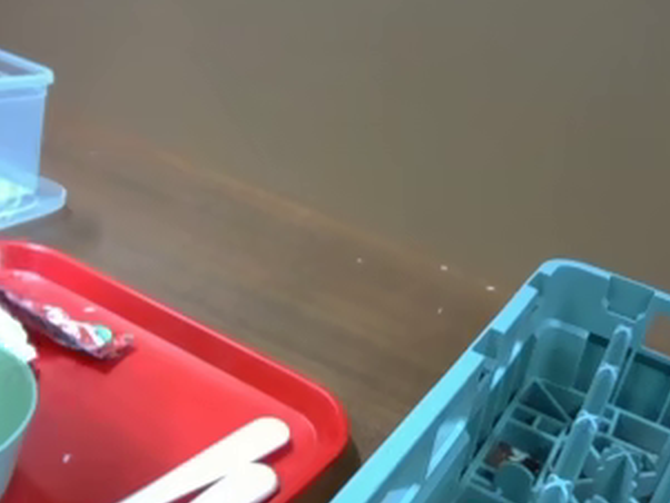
- How distant is point (479, 254) from point (613, 56)? I need it in centimetres. Reply in plain English.
- ~20.6 centimeters
- does point (12, 161) exceed 90 centimeters in distance from the camera
- Nope
- Estimate the distance from the camera to point (582, 112). I need it in centimetres. Reply in plain English.
- I'd estimate 56.5 centimeters.
- When you look at this picture and think about how far things are from the camera, which would you say is nearer, point (613, 56) or point (181, 174)? Reply in plain English.
- Point (613, 56) is in front.
- Where along the depth axis is point (63, 332), counting from the camera? I need it in centimetres. Reply in plain English.
- 44.3 centimeters.
